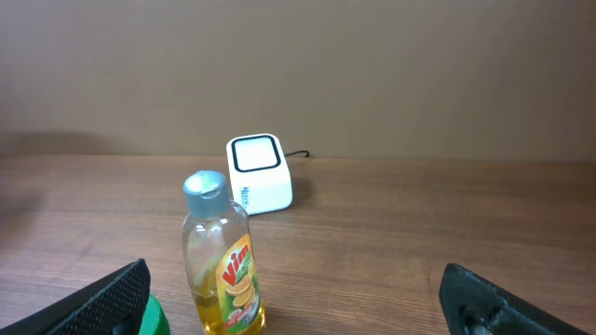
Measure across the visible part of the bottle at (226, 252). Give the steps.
Real span ≈ 5.3 cm
Edges: (185, 260), (252, 248)
Span in pixels = √((252 - 185)² + (260 - 248)²) = 68 px
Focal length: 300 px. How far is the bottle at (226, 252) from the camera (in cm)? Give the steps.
Depth = focal length × real span / span in pixels = 300 × 5.3 / 68 = 23.4 cm
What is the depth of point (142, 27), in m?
0.59
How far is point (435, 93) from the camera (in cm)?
54.1
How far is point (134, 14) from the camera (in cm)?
58.3
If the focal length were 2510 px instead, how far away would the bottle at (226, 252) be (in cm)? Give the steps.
Depth = focal length × real span / span in pixels = 2510 × 5.3 / 68 = 195.6 cm
